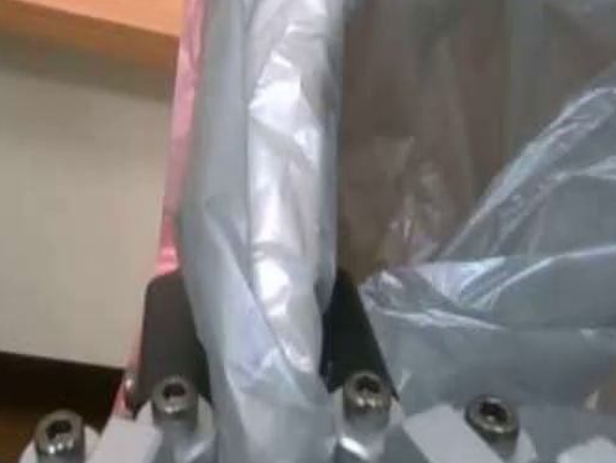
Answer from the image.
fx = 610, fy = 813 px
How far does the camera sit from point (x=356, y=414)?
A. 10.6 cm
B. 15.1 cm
A
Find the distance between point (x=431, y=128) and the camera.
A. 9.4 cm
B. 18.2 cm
B
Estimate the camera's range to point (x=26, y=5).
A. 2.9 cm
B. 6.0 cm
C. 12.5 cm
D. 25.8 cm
D
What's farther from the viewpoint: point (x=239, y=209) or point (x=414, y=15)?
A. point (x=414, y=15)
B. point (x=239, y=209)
A
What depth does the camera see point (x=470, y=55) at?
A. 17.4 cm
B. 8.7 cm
A
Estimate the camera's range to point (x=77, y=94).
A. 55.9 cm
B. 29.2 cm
B
